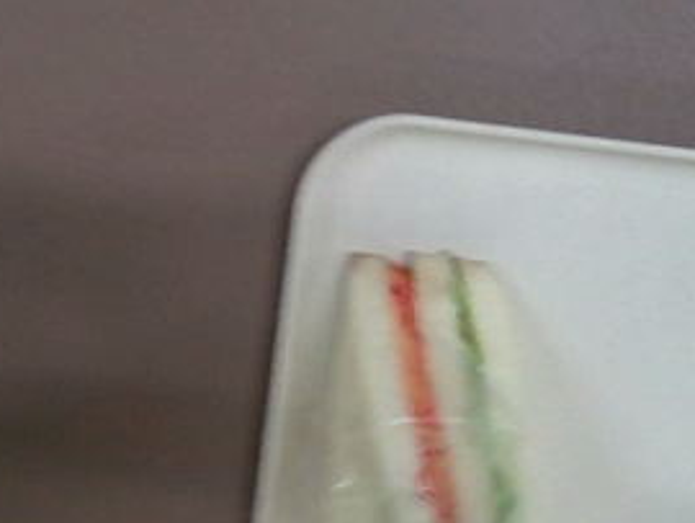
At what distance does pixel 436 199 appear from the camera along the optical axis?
0.337 meters

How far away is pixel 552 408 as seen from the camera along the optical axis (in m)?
0.349

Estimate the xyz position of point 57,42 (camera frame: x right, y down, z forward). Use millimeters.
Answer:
(-97, -74, 328)

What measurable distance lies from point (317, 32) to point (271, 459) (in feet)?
0.482

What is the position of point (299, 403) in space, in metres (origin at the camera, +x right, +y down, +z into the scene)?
(-0.017, 0.049, 0.347)

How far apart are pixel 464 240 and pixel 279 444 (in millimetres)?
95

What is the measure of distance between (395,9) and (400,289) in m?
0.091

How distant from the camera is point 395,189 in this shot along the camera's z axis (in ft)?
1.101

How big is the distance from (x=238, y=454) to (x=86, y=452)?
5.6 centimetres

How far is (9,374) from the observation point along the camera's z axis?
34.8 centimetres

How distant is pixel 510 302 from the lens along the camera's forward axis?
1.127 ft

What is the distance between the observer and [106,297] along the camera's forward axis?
34.4 centimetres

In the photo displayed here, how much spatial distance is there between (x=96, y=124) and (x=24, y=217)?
4.2 centimetres

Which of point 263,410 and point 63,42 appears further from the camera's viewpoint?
point 263,410

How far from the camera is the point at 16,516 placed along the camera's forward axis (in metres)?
0.358

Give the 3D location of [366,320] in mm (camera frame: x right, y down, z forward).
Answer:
(6, 20, 337)

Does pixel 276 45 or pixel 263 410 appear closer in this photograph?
pixel 276 45

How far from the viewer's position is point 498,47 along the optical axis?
13.05 inches

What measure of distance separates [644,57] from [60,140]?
192 mm

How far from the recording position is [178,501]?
358mm
